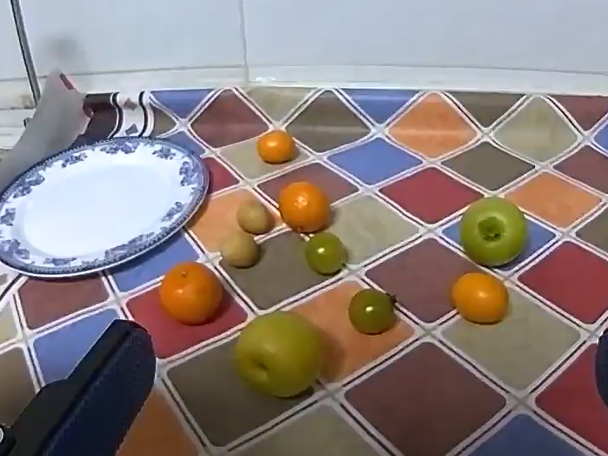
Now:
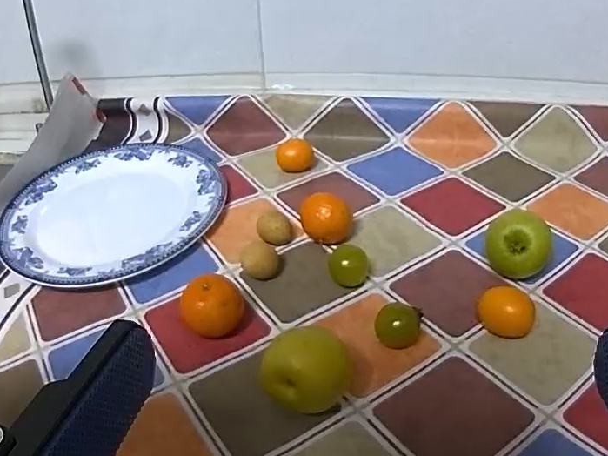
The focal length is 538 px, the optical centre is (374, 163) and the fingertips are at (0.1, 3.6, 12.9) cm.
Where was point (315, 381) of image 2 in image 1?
[288, 364]
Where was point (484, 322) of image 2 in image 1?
[458, 308]
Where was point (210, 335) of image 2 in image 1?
[188, 321]
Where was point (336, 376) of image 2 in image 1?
[308, 360]
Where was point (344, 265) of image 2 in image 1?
[321, 253]
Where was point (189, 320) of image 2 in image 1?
[168, 307]
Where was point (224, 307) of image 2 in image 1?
[202, 294]
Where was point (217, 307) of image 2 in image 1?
[194, 294]
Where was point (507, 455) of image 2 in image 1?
[478, 439]
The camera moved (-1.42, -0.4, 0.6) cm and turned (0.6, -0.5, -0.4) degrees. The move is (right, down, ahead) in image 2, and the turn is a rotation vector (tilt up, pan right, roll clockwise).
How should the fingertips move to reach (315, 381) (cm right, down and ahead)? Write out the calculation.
Same point in image 1: (288, 364)
Lens distortion: too large to triangulate
Depth by eye ≈ 26.0 cm
Right of the camera ≈ -3.0 cm
Down from the camera ≈ 11.2 cm
From the fingertips = (right, down, depth) - fingertips = (-3.0, 11.2, 26.0) - (0.1, 3.6, 12.9) = (-3.1, 7.6, 13.1) cm
Would closing now pinch that exact spot? no
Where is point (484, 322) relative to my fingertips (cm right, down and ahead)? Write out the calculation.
Same point in image 1: (458, 308)
Lens distortion: too large to triangulate
Depth by eye ≈ 32.7 cm
Right of the camera ≈ 7.0 cm
Down from the camera ≈ 10.1 cm
From the fingertips = (right, down, depth) - fingertips = (7.0, 10.1, 32.7) - (0.1, 3.6, 12.9) = (6.9, 6.5, 19.8) cm
Would closing now pinch that exact spot? no
